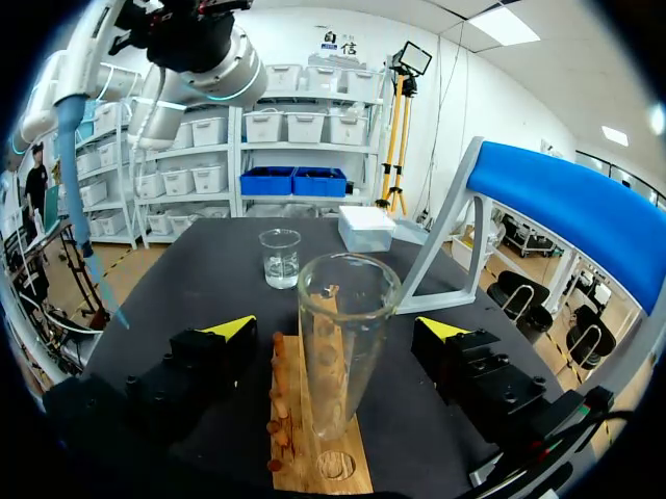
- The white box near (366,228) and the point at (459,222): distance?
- 2.697m.
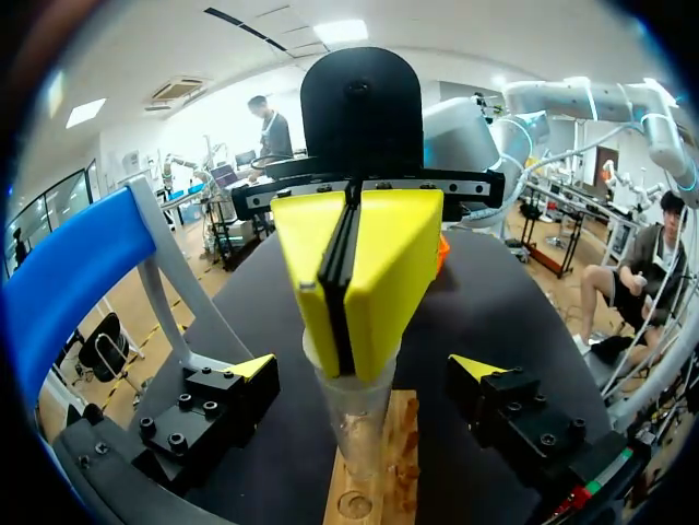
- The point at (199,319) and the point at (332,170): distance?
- 0.189m.
